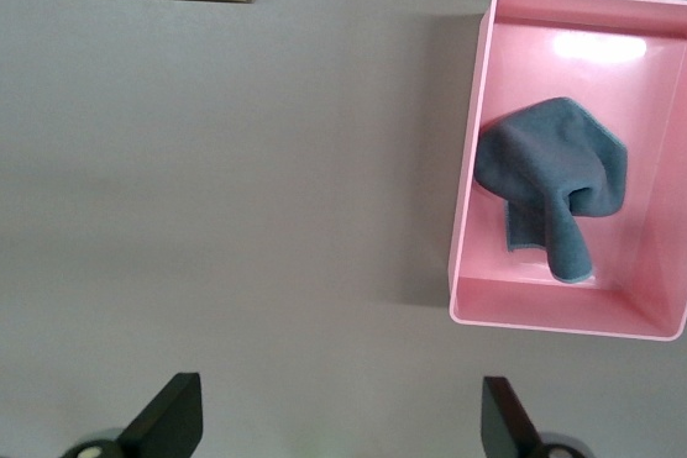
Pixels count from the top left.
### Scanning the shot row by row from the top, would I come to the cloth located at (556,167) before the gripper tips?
Yes.

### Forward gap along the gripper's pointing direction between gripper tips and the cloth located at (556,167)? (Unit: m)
Still 0.321 metres.

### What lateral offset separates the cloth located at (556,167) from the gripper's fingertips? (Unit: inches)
From here, 7.6 inches right.

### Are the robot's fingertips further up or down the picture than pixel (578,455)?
In the picture, the robot's fingertips appear further up.

